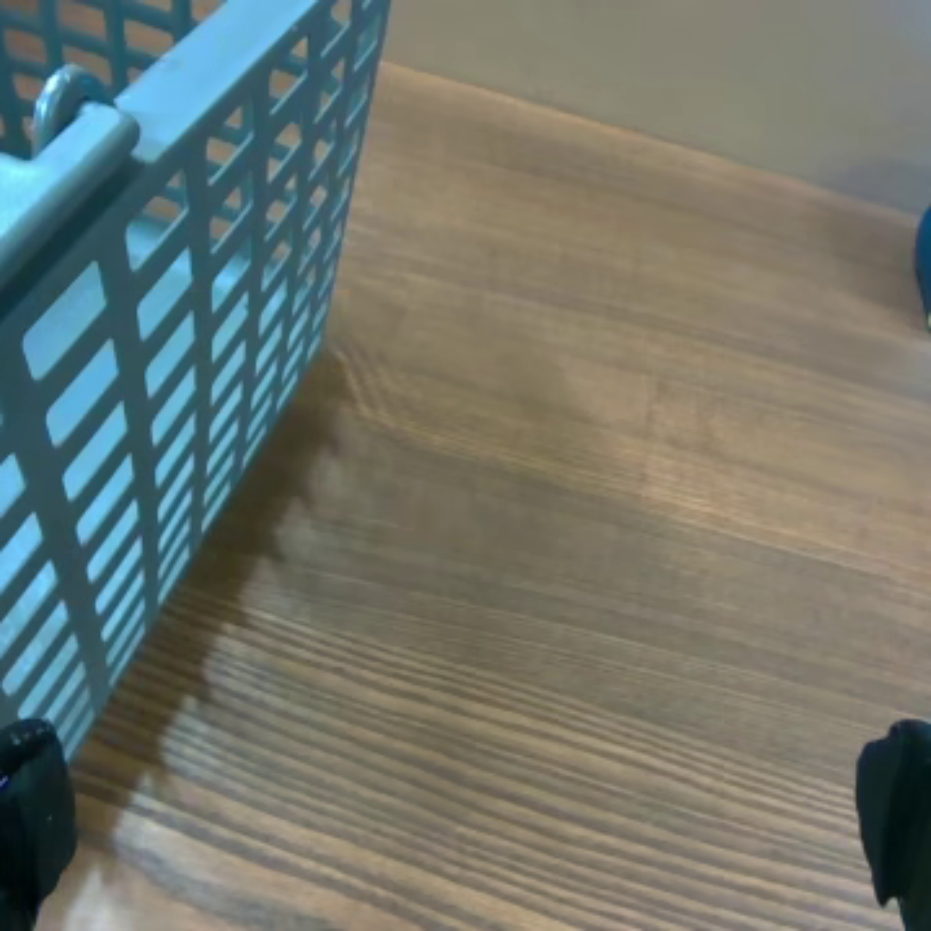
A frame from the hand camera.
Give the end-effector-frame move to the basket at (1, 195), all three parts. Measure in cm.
left: 7.8cm, up: 5.2cm and forward: 7.3cm
